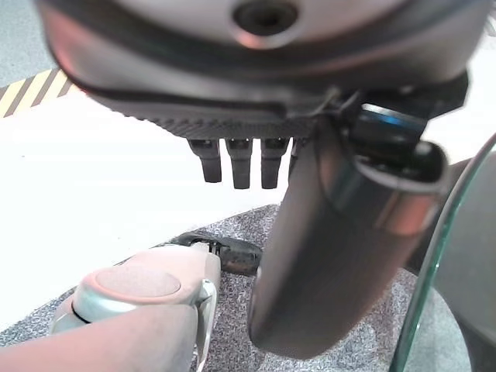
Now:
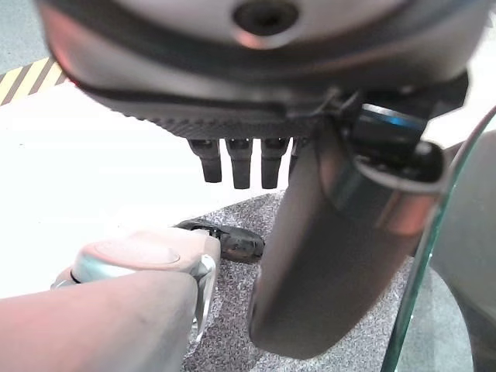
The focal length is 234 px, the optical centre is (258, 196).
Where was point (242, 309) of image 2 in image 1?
[242, 322]
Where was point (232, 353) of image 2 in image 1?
[231, 367]
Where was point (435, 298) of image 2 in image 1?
[437, 311]
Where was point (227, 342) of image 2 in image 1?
[226, 355]
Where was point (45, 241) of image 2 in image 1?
[46, 253]
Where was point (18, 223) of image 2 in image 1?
[20, 235]
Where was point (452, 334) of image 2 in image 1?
[455, 348]
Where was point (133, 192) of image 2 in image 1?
[134, 204]
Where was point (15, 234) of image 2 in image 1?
[17, 246]
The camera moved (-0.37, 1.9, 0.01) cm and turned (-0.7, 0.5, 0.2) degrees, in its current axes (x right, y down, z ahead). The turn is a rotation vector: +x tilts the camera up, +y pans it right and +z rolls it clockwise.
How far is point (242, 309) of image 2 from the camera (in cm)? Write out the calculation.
Same point in image 1: (242, 322)
Lens distortion: small
Without the rotation = (242, 322) rotated by (0.7, -0.5, -0.2) degrees = (240, 318)
Parallax in y = 318 - 309 = 9 px, too small to triangulate
Depth by eye ≈ 47.7 cm
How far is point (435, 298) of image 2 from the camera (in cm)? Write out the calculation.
Same point in image 1: (437, 311)
Lens distortion: small
Without the rotation = (437, 311) rotated by (0.7, -0.5, -0.2) degrees = (433, 306)
Parallax in y = 306 - 298 = 8 px, too small to triangulate
Depth by eye ≈ 52.5 cm
